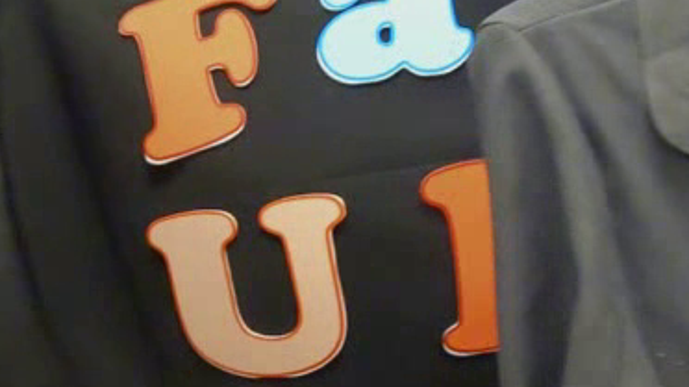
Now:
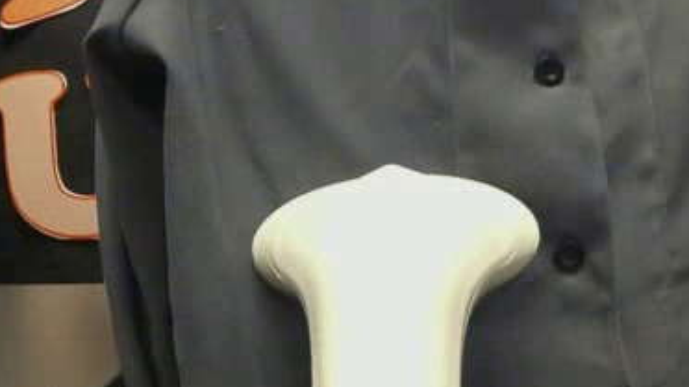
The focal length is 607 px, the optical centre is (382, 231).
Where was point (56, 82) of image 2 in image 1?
[224, 223]
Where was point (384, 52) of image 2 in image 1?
out of view
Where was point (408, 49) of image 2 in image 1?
out of view
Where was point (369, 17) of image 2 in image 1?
out of view
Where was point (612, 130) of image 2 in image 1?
out of view
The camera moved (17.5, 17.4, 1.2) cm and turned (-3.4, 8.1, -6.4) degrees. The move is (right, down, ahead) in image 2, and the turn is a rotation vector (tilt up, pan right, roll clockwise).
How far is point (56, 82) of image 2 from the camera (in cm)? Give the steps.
Same point in image 1: (224, 223)
Lens distortion: too large to triangulate
Depth ≈ 90.4 cm
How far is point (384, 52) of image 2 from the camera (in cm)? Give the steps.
Same point in image 1: out of view, so can't triangulate
Depth ≈ 28.0 cm
